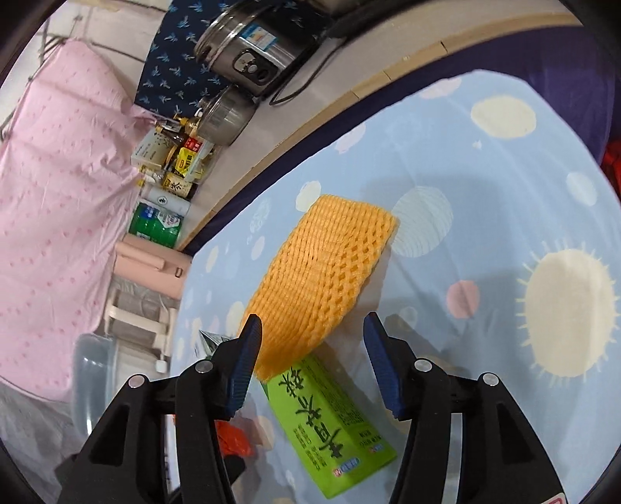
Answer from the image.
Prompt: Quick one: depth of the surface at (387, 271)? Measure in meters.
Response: 0.142 m

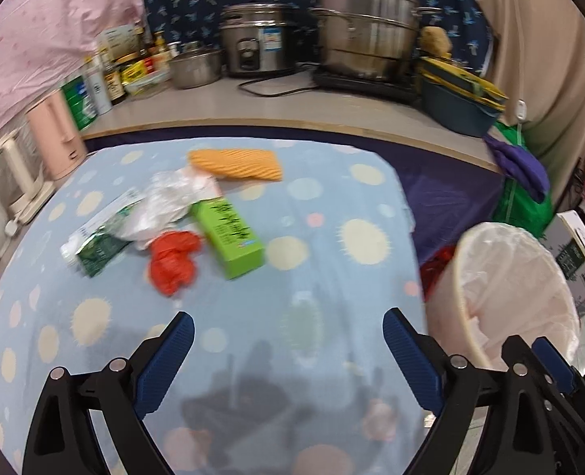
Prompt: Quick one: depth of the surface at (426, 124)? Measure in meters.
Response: 0.449 m

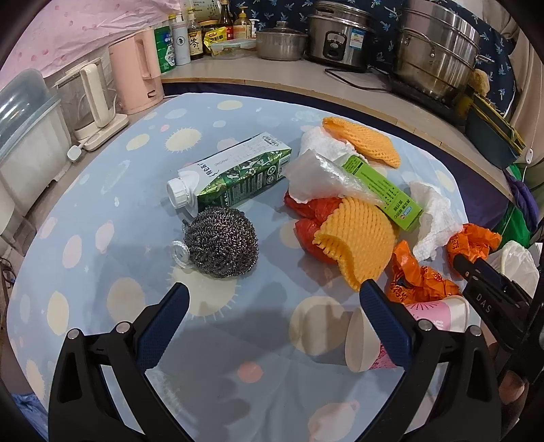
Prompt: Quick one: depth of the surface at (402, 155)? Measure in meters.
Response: 0.304 m

